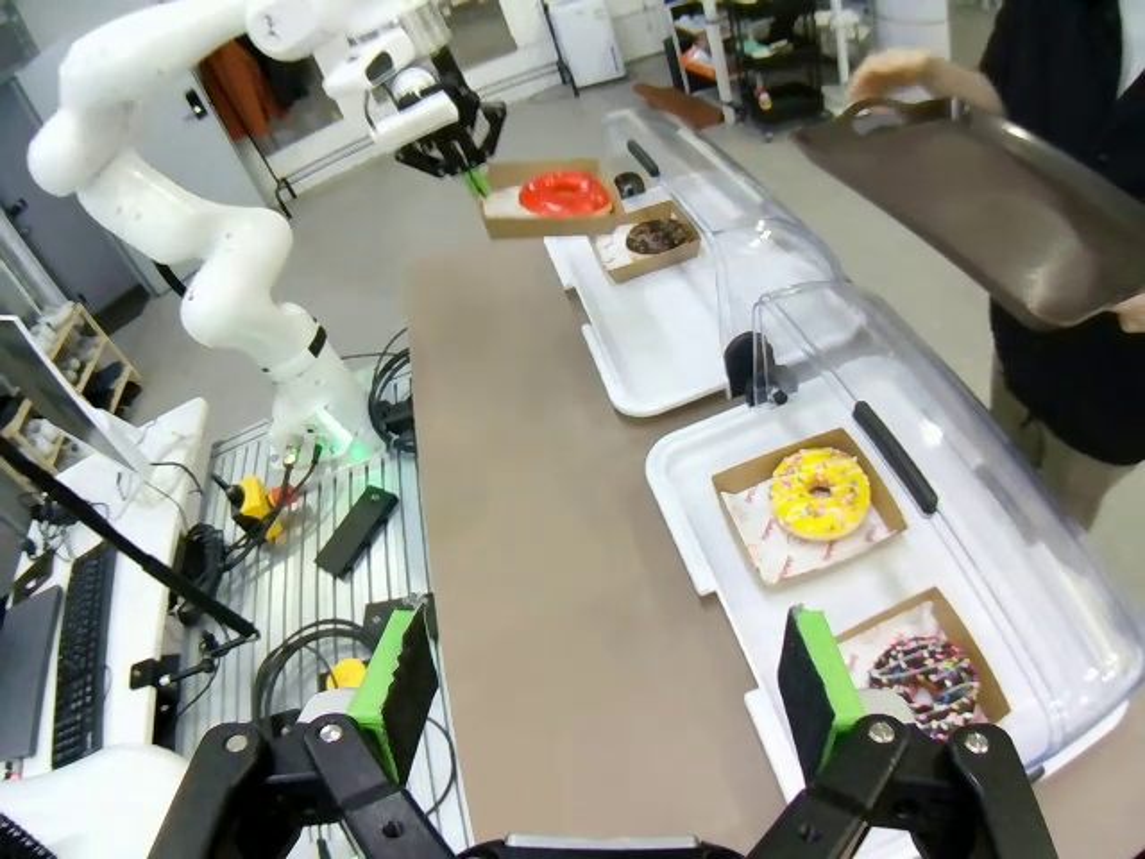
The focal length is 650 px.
**Question:** The white display tray at pixel x=924, y=559 doesn't move. Which way, right or left, does the red donut at pixel x=562, y=192 need to travel in the image to reach it?
**Answer:** Right

**Question:** Going by the photo, to move the white display tray at pixel x=924, y=559 to where the cardboard box at pixel x=641, y=263 is, would you go right or left?
**Answer:** Left

**Question:** Seen in the photo, is the sprinkled dark donut at pixel x=927, y=670 positioned left or right of the cardboard box at pixel x=641, y=263?
**Answer:** Right

**Question:** The red donut at pixel x=562, y=192 stays put while the sprinkled dark donut at pixel x=927, y=670 is moved to it. Is that move closer to the camera or farther from the camera?
**Answer:** Farther

**Question:** In the image, is the sprinkled dark donut at pixel x=927, y=670 up or down from the cardboard box at pixel x=641, y=263?
**Answer:** Down

**Question:** Considering only the image's vertical axis, to reach the red donut at pixel x=562, y=192, which way does the white display tray at pixel x=924, y=559 need to move?
**Answer:** Up

**Question:** compared to the cardboard box at pixel x=641, y=263, is the sprinkled dark donut at pixel x=927, y=670 closer to or farther from the camera?
**Answer:** Closer

**Question:** In terms of distance from the camera, is the white display tray at pixel x=924, y=559 closer or farther than the cardboard box at pixel x=641, y=263?
**Answer:** Closer

